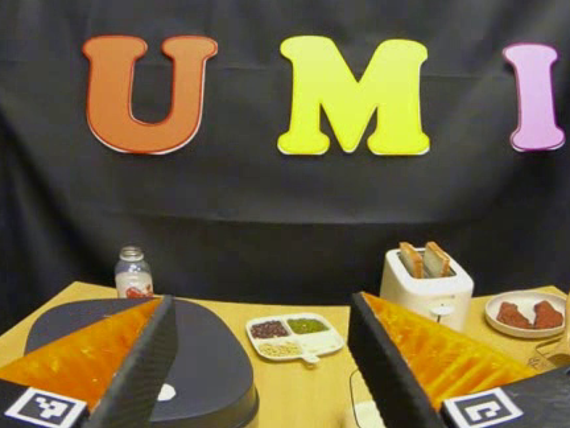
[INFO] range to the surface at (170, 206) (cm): 89.4
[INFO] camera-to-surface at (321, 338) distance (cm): 70.1
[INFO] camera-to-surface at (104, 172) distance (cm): 87.1
